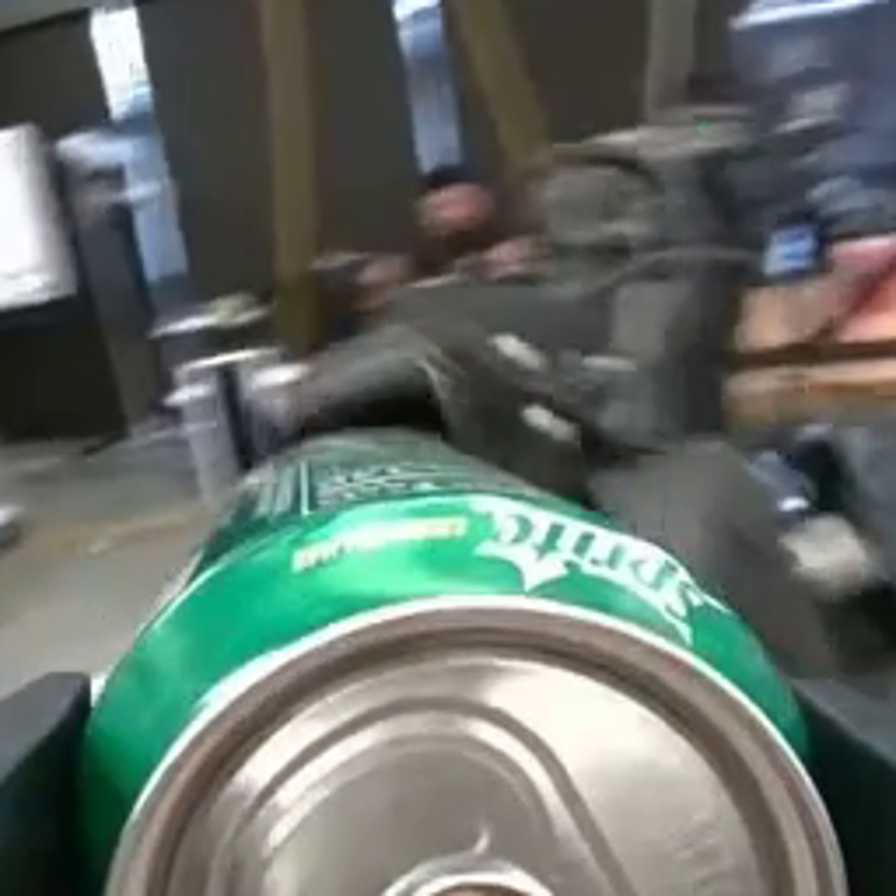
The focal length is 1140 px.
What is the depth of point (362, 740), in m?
0.077
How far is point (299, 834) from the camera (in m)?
0.076
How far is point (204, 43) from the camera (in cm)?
403.6
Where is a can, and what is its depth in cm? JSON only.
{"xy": [456, 838], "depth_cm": 7.6}
